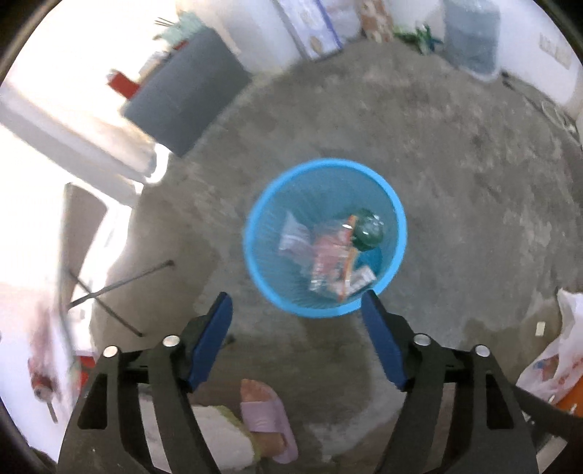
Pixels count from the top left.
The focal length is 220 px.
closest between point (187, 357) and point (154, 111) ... Point (187, 357).
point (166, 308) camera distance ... 654 mm.
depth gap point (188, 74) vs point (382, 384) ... 279 mm.
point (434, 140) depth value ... 504 mm.
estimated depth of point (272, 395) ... 444 mm.
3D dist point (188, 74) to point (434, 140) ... 949 mm.
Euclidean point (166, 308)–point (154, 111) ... 766 mm.
